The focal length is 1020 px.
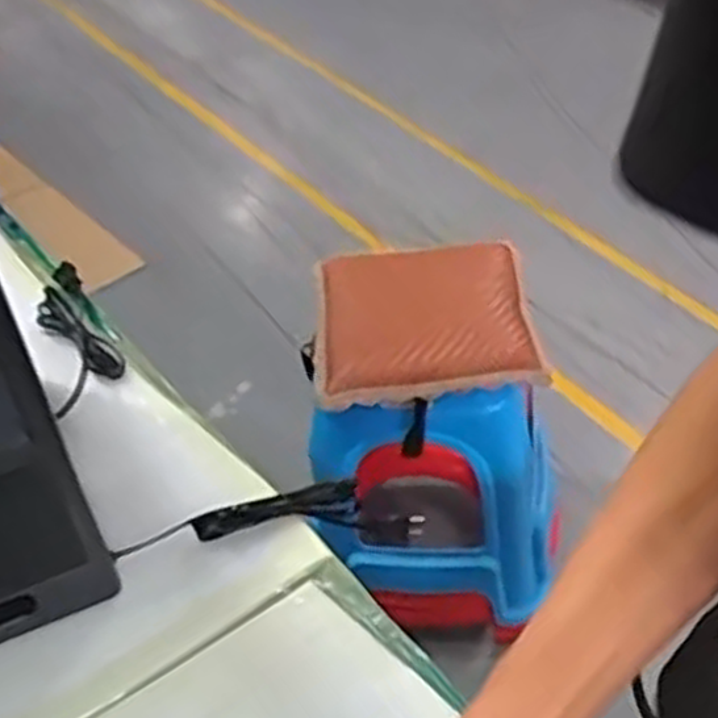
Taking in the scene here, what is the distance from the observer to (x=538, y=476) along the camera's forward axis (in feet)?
4.941

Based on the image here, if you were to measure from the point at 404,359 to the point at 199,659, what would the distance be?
606 millimetres

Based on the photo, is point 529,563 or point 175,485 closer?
point 175,485

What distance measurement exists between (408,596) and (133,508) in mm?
692

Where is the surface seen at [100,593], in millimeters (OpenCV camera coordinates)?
(-204, 189, 840)

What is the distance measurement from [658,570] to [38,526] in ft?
1.626

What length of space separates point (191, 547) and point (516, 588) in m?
0.811

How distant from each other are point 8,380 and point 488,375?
28.21 inches

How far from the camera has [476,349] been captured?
4.362 ft

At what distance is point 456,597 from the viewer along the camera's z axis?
1.544m

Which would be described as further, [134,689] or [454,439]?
[454,439]

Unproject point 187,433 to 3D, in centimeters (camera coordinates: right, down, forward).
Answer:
(-16.1, 7.3, 99.8)

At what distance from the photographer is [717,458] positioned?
0.415m

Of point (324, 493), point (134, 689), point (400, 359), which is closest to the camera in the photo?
point (134, 689)

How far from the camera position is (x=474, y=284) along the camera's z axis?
4.657 ft

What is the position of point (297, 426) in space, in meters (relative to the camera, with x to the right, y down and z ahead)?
(-0.107, 0.126, 1.879)

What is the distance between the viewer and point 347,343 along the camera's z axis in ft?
4.459

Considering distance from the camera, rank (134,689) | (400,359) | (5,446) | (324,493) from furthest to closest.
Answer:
1. (400,359)
2. (324,493)
3. (134,689)
4. (5,446)

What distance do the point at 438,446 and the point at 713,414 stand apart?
37.60 inches

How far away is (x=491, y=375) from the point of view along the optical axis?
1290 millimetres

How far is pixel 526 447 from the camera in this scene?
4.811ft

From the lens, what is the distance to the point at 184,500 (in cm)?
95.4
